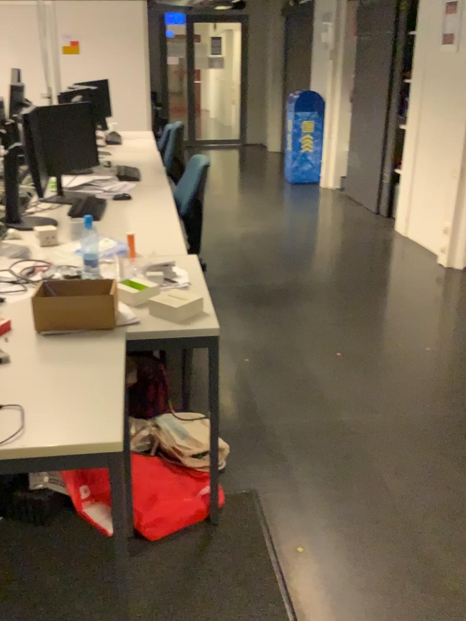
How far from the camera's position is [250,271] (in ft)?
15.7

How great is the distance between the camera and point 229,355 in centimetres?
352

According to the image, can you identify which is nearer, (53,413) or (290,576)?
(53,413)

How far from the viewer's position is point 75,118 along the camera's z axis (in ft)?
12.4

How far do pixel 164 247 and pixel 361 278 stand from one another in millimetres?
2195

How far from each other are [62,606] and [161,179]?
2.95 meters

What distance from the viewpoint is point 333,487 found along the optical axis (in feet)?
8.00

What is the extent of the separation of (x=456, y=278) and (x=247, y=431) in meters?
2.55

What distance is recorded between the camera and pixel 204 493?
2.24m

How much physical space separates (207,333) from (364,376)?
1519 millimetres

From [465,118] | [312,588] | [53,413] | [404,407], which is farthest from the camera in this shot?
[465,118]

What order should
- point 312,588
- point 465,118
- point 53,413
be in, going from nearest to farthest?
1. point 53,413
2. point 312,588
3. point 465,118

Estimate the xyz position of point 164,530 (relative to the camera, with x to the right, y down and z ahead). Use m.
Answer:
(-0.22, 0.71, 2.12)

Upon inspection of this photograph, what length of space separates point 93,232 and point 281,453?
124 centimetres

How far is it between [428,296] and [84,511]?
292 centimetres

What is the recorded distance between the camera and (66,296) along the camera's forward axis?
6.48ft

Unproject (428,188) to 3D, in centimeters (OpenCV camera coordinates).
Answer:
(147, -92, 503)

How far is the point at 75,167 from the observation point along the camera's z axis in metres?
3.78

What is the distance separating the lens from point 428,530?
2.22 metres

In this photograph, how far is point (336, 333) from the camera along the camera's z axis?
3788mm

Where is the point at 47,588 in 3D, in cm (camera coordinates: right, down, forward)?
(-55, 83, 193)

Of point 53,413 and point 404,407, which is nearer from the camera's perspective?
point 53,413

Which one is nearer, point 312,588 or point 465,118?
point 312,588
